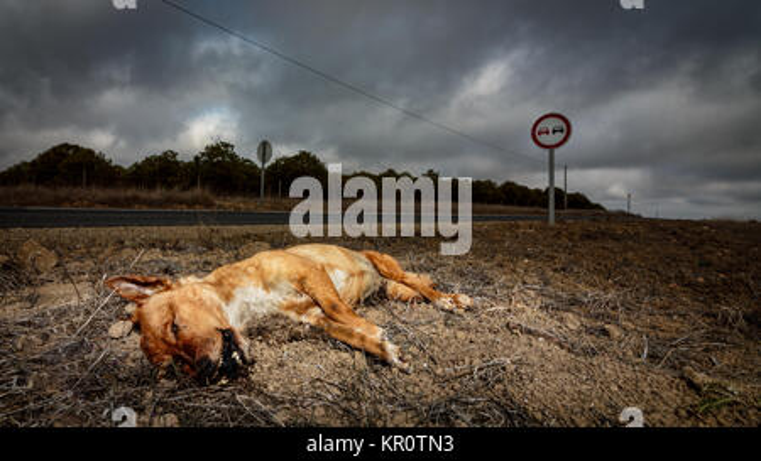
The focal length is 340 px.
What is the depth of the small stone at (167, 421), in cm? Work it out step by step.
Edge pixels: (153, 420), (179, 420)
True size ≈ 12.0 cm
Apparent size = 179 - 153 = 26 px
Distance = focal length · true size / apparent size = 340 · 12.0 / 26 = 156.9 cm
